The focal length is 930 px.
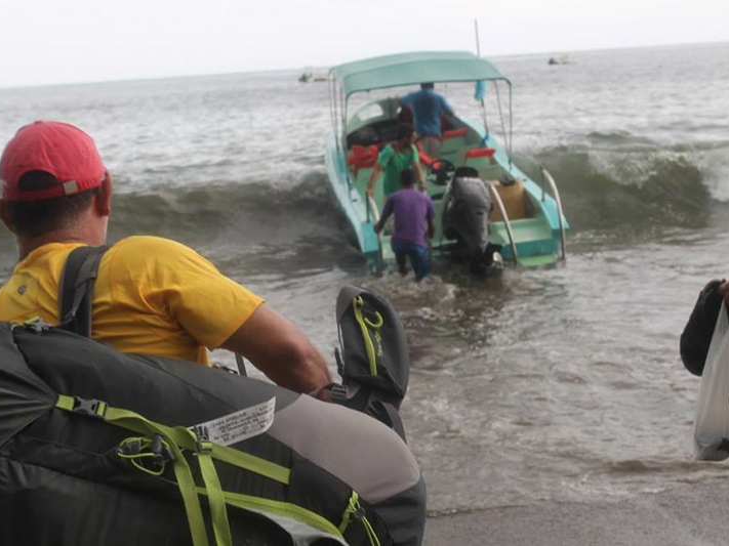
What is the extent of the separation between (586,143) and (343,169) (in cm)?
1009

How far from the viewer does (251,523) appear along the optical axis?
1705 mm

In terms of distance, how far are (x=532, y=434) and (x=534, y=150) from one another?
14.2 metres

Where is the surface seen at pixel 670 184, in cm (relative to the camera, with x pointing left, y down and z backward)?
(-526, -152, -1594)

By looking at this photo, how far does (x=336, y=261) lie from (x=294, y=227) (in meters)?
3.02

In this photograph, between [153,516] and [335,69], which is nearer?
[153,516]

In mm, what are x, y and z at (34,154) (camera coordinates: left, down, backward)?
(697, -251, -1962)

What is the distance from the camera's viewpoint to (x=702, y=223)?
532 inches

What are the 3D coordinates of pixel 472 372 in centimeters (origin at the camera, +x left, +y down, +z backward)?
(-78, 72, -670)

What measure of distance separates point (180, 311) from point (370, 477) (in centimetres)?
51

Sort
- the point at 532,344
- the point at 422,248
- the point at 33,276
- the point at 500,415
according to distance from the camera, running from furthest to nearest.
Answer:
the point at 422,248, the point at 532,344, the point at 500,415, the point at 33,276

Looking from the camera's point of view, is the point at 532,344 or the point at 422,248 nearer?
the point at 532,344

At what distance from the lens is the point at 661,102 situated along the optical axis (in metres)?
36.0

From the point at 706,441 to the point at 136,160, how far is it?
2254cm

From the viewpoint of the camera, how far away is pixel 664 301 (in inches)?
333

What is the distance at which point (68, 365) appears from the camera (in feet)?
5.39

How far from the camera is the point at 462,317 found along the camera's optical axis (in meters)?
8.55

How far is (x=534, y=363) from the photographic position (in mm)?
6787

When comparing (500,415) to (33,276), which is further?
(500,415)

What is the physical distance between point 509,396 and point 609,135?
1786 cm

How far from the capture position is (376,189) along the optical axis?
1185cm

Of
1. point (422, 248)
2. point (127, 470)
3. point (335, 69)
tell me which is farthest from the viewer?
point (335, 69)

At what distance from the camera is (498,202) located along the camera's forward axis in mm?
10040
